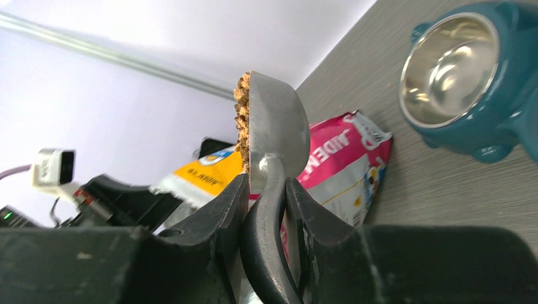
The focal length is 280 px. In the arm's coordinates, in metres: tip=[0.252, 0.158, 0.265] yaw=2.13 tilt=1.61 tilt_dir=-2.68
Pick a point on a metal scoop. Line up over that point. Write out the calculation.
Metal scoop: pixel (279, 130)
Going straight down, the gripper lands at: (264, 183)
Error right in the image ≈ 0.013 m
Error up in the image ≈ 0.033 m
Image right, in the arm's axes = (cos(yaw), sin(yaw)) = (cos(2.13), sin(2.13)) = (-0.531, 0.848)
Image up, in the arm's axes = (-sin(yaw), cos(yaw)) = (-0.848, -0.531)
Move = error right * image right + error up * image up = 0.013 * (-0.531, 0.848) + 0.033 * (-0.848, -0.531) = (-0.035, -0.006) m
Goal = tip + move = (0.252, 0.158) + (-0.035, -0.006) = (0.217, 0.152) m
Distance to move = sqrt((-0.035)^2 + (-0.006)^2) = 0.036 m
Lined up before the move (within 0.02 m)? 0.036 >= 0.02, so no
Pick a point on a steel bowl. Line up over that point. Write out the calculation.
Steel bowl: pixel (453, 59)
Going straight down, the gripper lands at: (264, 183)
Error right in the image ≈ 0.056 m
Error up in the image ≈ 0.199 m
Image right, in the arm's axes = (cos(yaw), sin(yaw)) = (cos(2.13), sin(2.13)) = (-0.531, 0.848)
Image up, in the arm's axes = (-sin(yaw), cos(yaw)) = (-0.848, -0.531)
Move = error right * image right + error up * image up = 0.056 * (-0.531, 0.848) + 0.199 * (-0.848, -0.531) = (-0.198, -0.058) m
Goal = tip + move = (0.252, 0.158) + (-0.198, -0.058) = (0.054, 0.100) m
Distance to move = sqrt((-0.198)^2 + (-0.058)^2) = 0.206 m
Lined up before the move (within 0.02 m)? 0.206 >= 0.02, so no
